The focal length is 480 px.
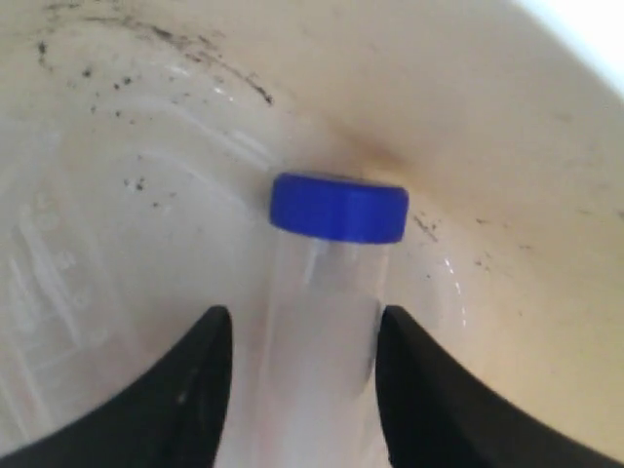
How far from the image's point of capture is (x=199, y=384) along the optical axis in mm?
81

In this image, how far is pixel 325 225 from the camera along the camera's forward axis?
10.8 centimetres

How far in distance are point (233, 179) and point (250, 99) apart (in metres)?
0.022

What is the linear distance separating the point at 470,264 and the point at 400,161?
0.158ft

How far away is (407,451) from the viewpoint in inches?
3.78

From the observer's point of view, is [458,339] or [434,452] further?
[458,339]

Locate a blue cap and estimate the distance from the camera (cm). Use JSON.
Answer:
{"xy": [338, 207], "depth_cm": 10.7}

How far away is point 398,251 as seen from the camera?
0.471 feet

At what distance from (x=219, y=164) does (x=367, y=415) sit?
3.34 inches

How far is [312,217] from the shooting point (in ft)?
0.356

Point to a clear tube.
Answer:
(327,293)

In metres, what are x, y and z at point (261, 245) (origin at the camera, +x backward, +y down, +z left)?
(-0.133, 0.008, 0.014)

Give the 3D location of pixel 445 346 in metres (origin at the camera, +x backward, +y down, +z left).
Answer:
(-0.150, 0.041, -0.042)

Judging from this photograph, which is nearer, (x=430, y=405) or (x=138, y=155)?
(x=430, y=405)

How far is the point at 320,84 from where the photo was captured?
0.097 m

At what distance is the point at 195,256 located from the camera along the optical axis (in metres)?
0.129

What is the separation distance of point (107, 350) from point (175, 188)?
4.6 centimetres

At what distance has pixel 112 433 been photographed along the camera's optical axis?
6.5 cm

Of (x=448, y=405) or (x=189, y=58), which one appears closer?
(x=448, y=405)
